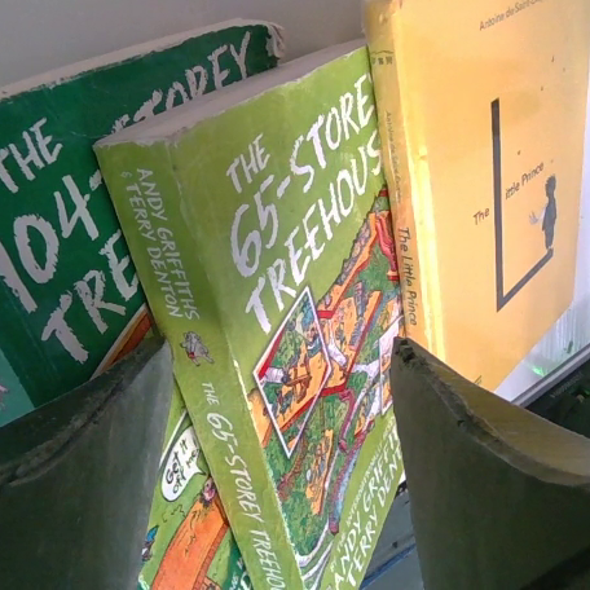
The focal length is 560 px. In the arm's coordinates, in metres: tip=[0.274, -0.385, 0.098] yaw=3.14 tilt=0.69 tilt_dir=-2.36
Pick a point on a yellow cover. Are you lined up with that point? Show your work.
Yellow cover: pixel (478, 32)
Spot straight below the gripper: (263, 333)
Gap right in the image: about 0.113 m
Gap up in the image: about 0.077 m
Image right, in the arm's axes = (cos(yaw), sin(yaw)) = (cos(3.14), sin(3.14)) = (-1.000, 0.002)
Image up, in the arm's axes = (-sin(yaw), cos(yaw)) = (-0.002, -1.000)
Move = gap right * image right + gap up * image up = 0.113 * (-1.000, 0.002) + 0.077 * (-0.002, -1.000) = (-0.113, -0.077) m
Goal = tip + move = (0.274, -0.385) + (-0.113, -0.077) = (0.161, -0.462) m
Length of the move = sqrt((-0.113)^2 + (-0.077)^2) = 0.137 m
Lined up (within 0.02 m)? 0.137 >= 0.02, so no
